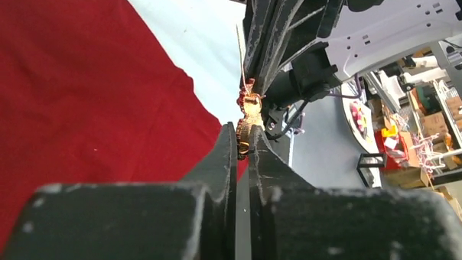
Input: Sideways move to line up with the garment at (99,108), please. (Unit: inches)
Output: left 6.1 in
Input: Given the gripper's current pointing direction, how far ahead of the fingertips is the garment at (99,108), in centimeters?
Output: about 11.0 cm
